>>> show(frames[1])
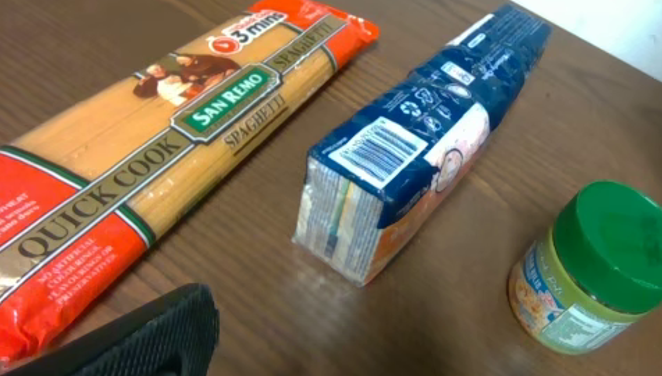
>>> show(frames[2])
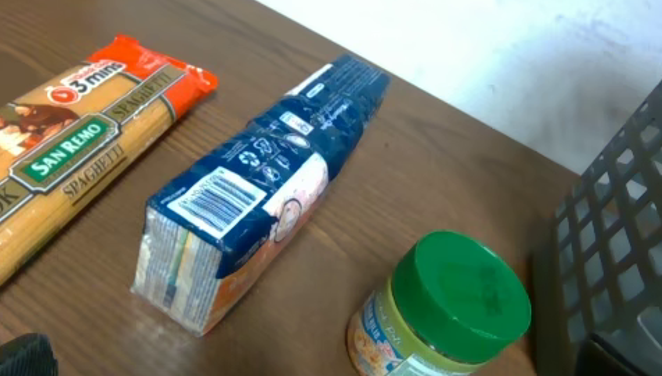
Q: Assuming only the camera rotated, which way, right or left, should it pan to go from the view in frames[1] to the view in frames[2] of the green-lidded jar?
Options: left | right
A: right
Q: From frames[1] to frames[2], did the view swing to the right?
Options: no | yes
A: yes
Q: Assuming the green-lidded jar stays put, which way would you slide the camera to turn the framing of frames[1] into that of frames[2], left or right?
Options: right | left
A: right
